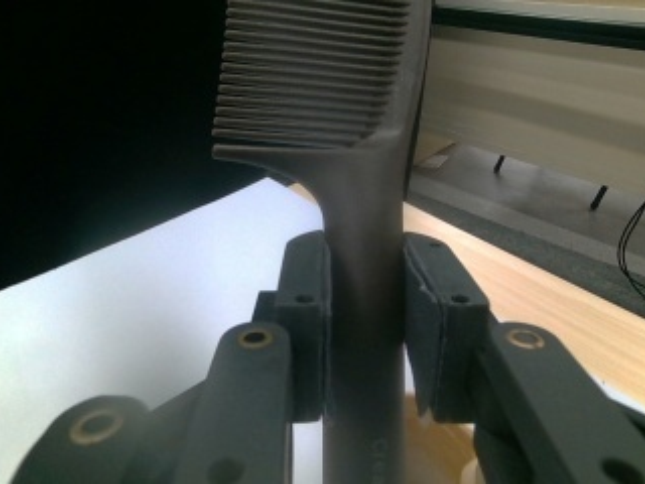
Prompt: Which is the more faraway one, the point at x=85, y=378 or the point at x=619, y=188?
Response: point at x=619, y=188

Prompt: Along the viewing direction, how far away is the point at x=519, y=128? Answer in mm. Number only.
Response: 1393

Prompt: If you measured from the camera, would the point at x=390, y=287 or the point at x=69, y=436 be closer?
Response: point at x=69, y=436

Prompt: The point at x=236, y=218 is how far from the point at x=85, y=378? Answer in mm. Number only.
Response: 213

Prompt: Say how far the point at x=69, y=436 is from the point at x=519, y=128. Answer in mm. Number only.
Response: 1543

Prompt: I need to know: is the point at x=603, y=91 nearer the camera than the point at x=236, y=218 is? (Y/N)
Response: N.

